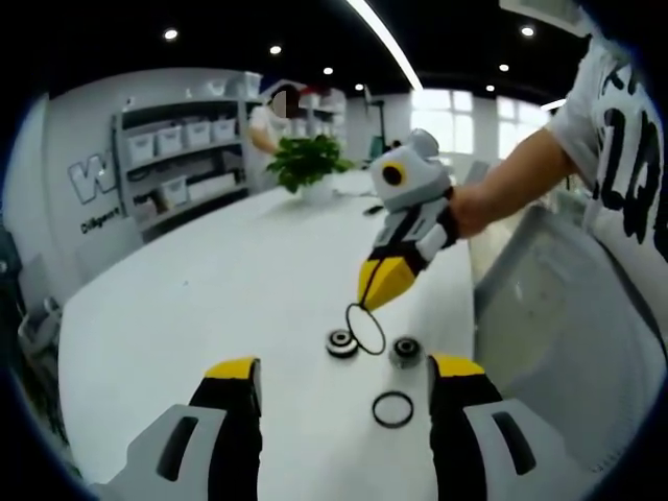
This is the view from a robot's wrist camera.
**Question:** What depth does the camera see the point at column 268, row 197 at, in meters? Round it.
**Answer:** 1.19 meters

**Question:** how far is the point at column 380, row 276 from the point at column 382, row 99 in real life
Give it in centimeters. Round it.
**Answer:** 589 centimeters

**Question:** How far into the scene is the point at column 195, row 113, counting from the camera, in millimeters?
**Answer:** 1760 millimeters

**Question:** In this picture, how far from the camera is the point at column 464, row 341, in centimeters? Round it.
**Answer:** 26 centimeters

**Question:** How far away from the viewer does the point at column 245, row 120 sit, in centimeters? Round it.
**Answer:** 199 centimeters

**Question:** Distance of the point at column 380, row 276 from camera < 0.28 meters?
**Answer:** Yes

